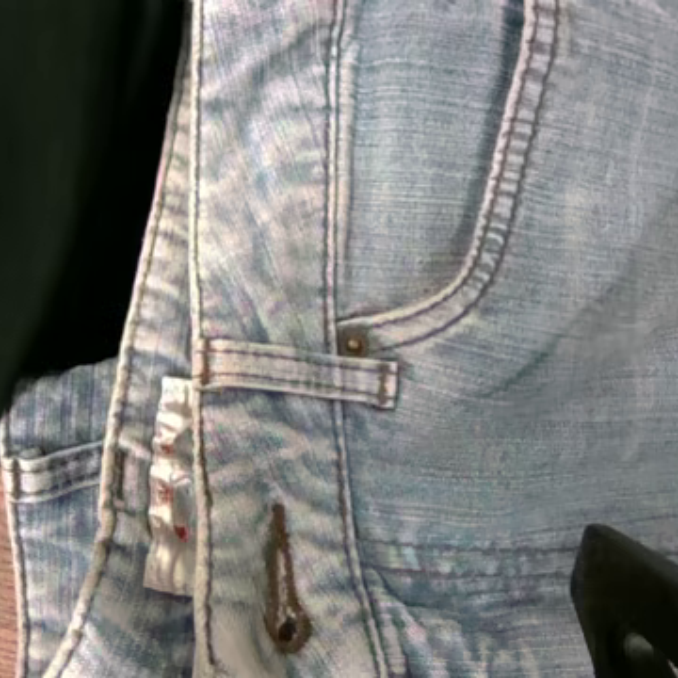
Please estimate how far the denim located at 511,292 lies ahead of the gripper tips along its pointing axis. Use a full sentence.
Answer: Counting only the direction the gripper points, the denim located at 511,292 is ahead of the jaw tips by 85 mm.
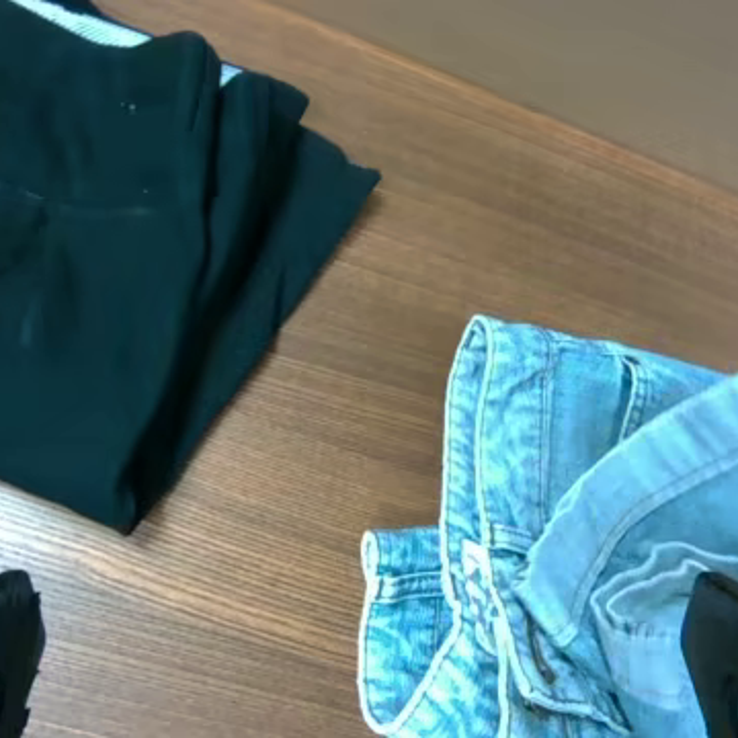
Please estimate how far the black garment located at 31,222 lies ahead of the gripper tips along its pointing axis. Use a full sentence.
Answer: Counting only the direction the gripper points, the black garment located at 31,222 is ahead of the jaw tips by 247 mm.
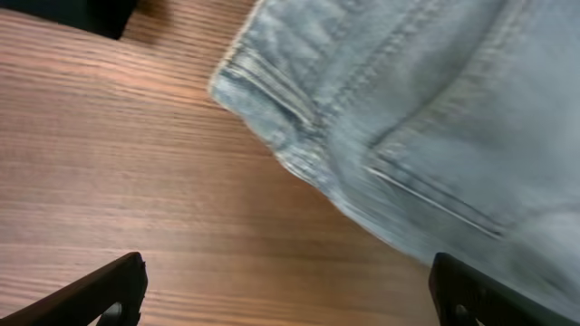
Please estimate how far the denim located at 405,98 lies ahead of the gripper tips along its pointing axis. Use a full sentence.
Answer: Counting only the direction the gripper points, the denim located at 405,98 is ahead of the jaw tips by 91 mm.
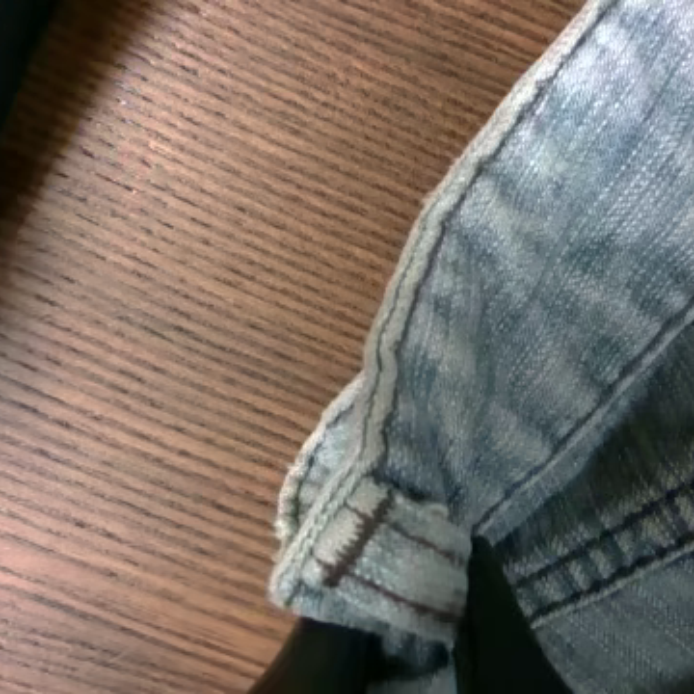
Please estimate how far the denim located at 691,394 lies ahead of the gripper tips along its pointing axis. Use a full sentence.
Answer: Counting only the direction the gripper points, the denim located at 691,394 is ahead of the jaw tips by 15 mm.
